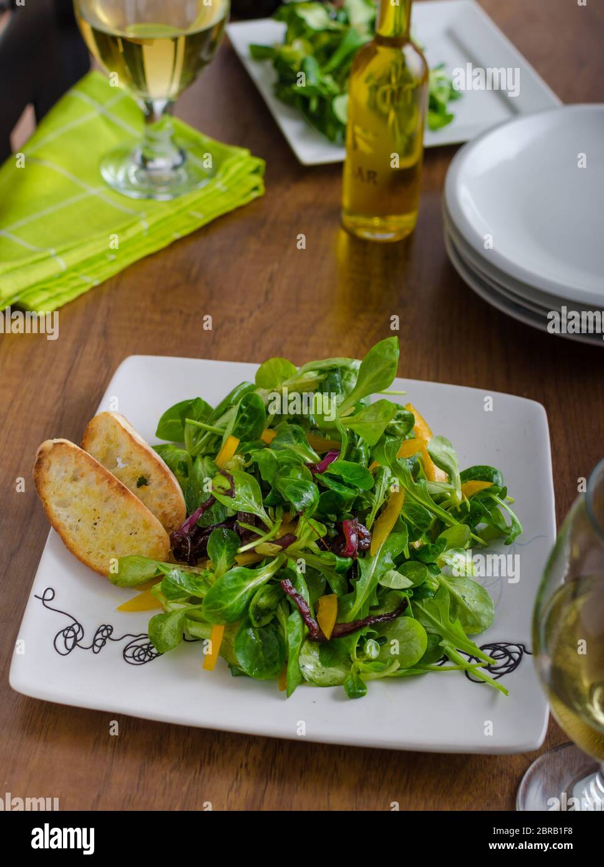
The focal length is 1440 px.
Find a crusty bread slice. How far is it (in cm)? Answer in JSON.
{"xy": [95, 509], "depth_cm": 71.8}
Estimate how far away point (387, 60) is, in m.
0.896
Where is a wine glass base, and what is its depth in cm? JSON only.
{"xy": [152, 176], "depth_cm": 102.3}
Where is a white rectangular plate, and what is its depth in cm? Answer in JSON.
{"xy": [310, 707], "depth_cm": 65.2}
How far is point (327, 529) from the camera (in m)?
0.700
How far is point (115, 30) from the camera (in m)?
0.927
